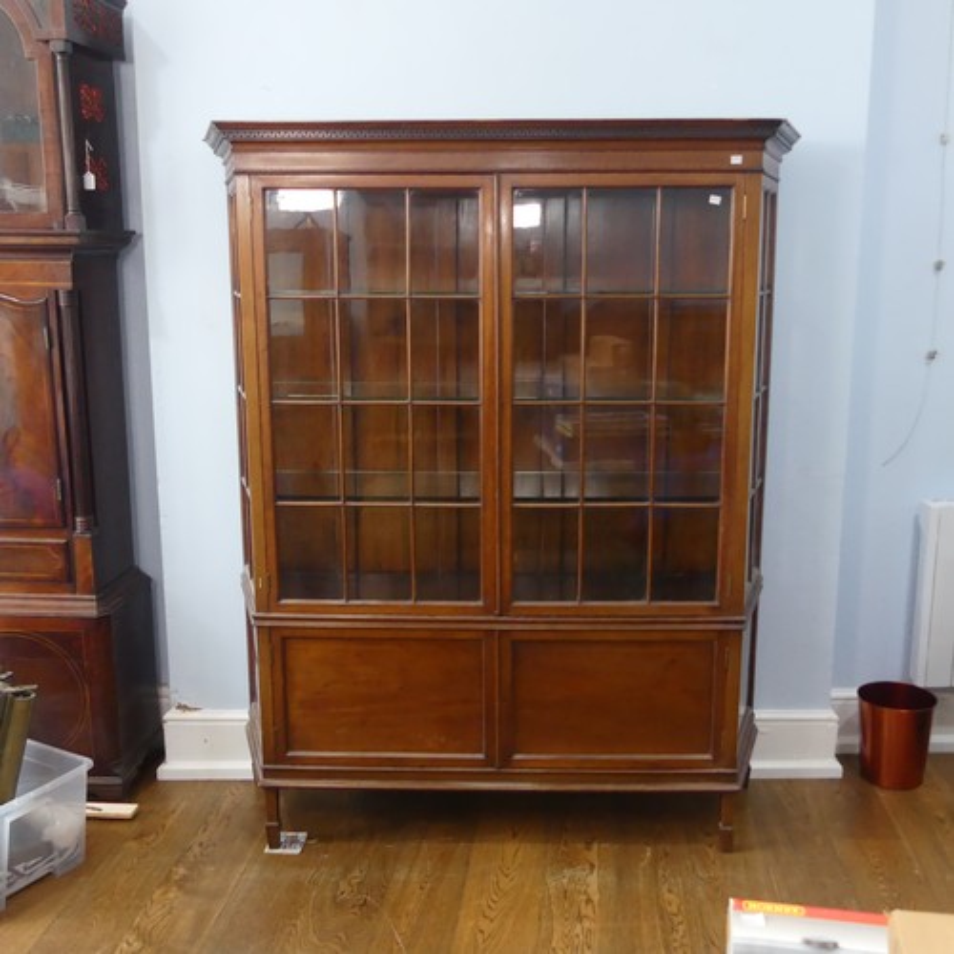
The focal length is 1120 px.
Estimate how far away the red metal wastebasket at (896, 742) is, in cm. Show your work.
Endpoints: (896, 681), (896, 791)
Actual size ~ 30.9 cm
Apparent size = 791 - 681 = 110 px
Depth = focal length * actual size / apparent size = 1120 * 30.9 / 110 = 314.6 cm
